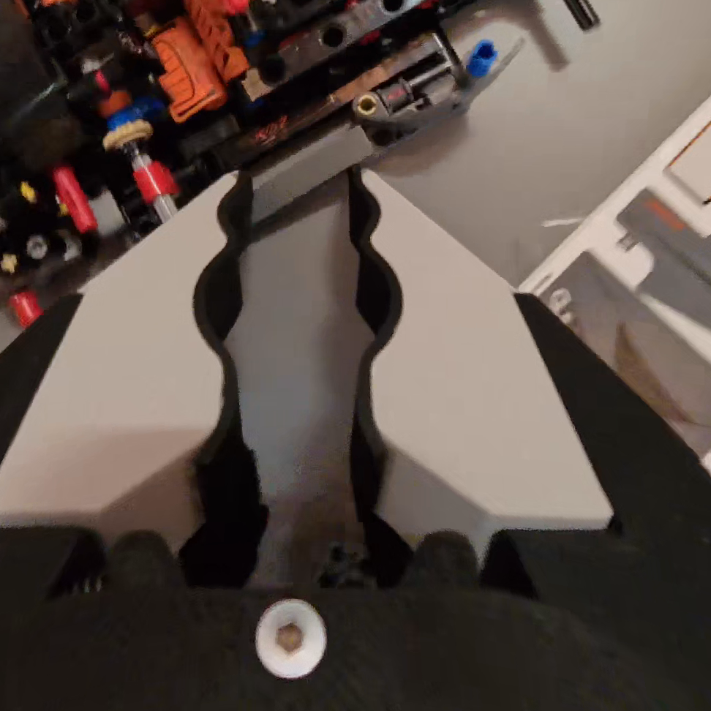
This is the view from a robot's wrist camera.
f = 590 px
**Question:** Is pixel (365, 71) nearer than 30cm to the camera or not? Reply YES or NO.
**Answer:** YES

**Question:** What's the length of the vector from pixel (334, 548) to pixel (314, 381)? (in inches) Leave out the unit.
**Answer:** 1.7

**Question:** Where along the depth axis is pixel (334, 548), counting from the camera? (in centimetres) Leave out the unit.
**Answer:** 17.0

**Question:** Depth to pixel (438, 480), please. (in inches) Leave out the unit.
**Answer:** 2.8

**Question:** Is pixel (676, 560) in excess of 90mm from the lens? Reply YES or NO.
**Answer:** NO

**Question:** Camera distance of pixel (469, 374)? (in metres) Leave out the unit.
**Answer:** 0.083

